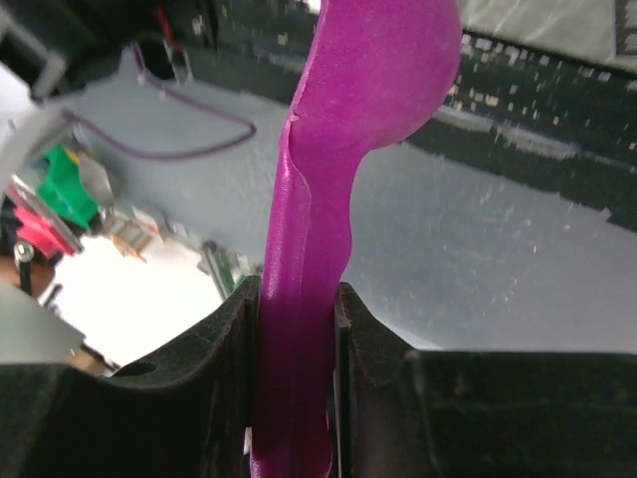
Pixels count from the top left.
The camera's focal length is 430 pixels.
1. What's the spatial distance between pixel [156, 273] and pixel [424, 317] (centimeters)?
262cm
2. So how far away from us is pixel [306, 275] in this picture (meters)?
0.12m
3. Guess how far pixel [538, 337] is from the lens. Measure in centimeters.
54cm
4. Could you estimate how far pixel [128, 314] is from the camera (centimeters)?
279cm
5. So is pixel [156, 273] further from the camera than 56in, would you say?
yep
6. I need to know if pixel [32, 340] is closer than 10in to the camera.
nope
